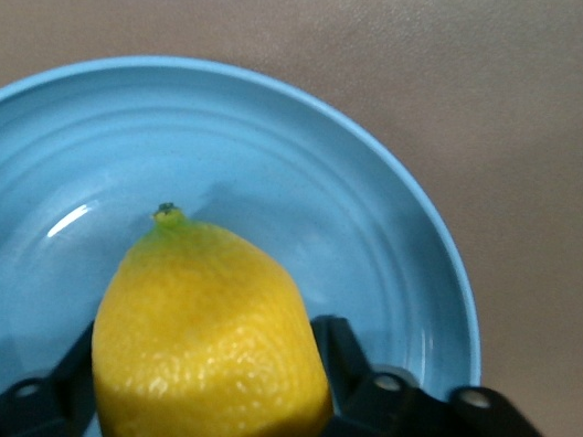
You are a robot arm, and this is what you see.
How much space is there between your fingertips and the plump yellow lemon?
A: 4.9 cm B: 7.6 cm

B

